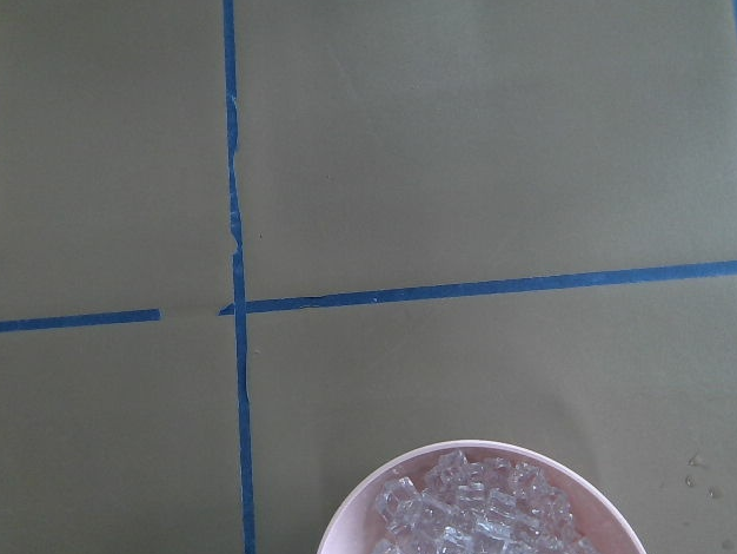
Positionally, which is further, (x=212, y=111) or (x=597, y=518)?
(x=212, y=111)

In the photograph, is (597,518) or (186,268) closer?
(597,518)

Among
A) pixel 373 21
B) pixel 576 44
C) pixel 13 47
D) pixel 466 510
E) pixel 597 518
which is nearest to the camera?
pixel 597 518

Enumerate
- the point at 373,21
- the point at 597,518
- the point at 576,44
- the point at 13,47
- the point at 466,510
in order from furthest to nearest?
the point at 13,47 > the point at 373,21 > the point at 576,44 > the point at 466,510 > the point at 597,518

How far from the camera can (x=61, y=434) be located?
1.550ft

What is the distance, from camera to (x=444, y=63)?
0.440 metres

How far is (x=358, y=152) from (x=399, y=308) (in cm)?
13.2

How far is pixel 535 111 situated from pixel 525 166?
4.4 cm

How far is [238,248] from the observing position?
45.7cm

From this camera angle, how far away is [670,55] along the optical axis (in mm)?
411

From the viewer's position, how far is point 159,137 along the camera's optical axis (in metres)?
0.478

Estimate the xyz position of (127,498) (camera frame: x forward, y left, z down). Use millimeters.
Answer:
(458, 203, 186)

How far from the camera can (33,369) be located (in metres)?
0.482

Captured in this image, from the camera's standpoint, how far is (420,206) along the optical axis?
0.434m

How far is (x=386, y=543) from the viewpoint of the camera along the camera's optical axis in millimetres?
384

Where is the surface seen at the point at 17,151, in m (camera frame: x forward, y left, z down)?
(0.502, 0.325, -0.116)

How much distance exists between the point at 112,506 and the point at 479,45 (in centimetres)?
48.8

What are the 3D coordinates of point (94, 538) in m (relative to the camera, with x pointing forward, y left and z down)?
(0.460, 0.232, 0.221)

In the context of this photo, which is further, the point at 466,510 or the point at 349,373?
the point at 349,373

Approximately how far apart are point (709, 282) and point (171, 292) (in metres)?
0.422

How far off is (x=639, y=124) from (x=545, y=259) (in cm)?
12.4

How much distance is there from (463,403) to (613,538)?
0.435 feet

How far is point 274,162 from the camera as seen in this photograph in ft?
1.502
